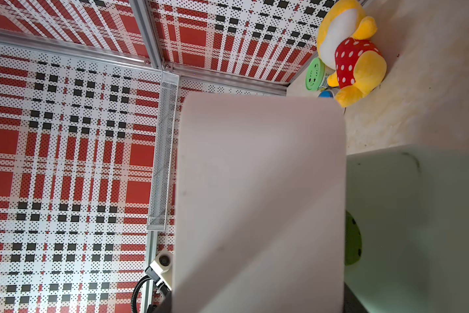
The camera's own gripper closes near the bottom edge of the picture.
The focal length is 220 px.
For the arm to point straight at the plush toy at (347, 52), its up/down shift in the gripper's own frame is 8.9 centimetres up.
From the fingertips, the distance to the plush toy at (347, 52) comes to 39.7 centimetres.
